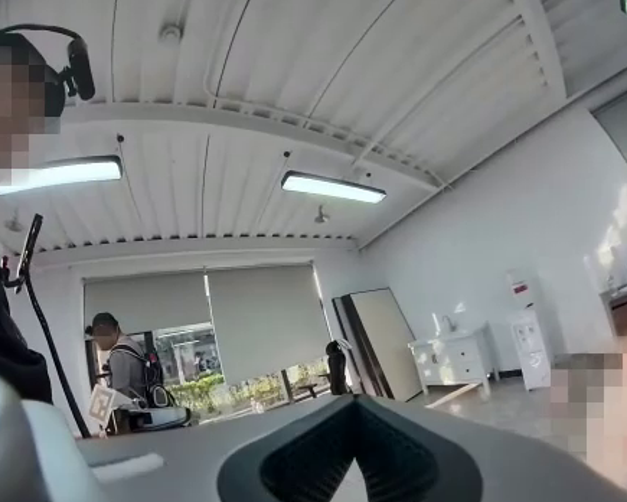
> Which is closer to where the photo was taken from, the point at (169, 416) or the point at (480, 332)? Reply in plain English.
It's the point at (169, 416).
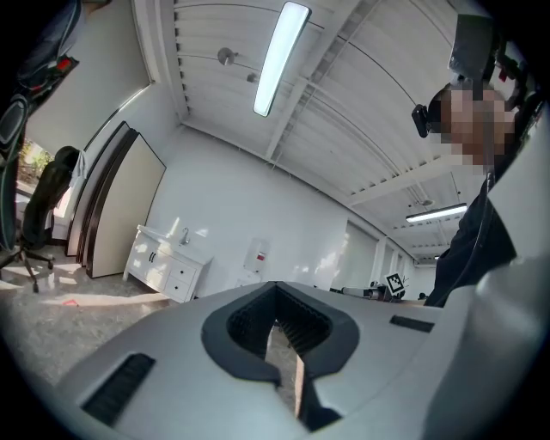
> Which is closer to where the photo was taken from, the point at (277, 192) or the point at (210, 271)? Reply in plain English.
It's the point at (210, 271).
